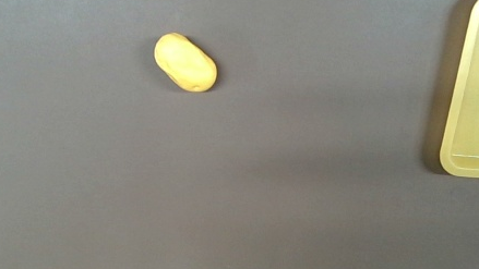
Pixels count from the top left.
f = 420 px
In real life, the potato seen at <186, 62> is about 3.6 inches long.
